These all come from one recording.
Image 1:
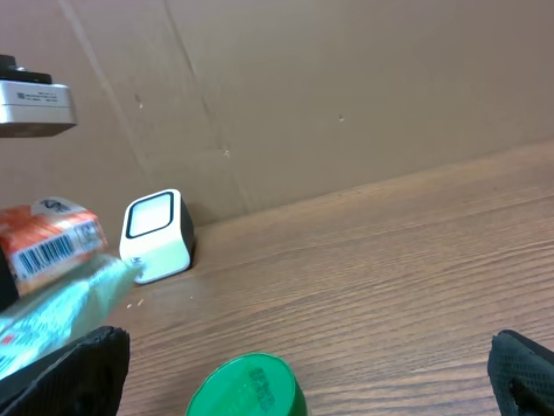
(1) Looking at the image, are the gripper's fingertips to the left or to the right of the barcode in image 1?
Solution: Right.
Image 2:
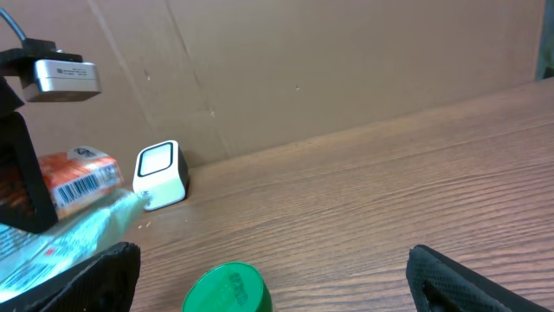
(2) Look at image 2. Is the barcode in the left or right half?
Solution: Left.
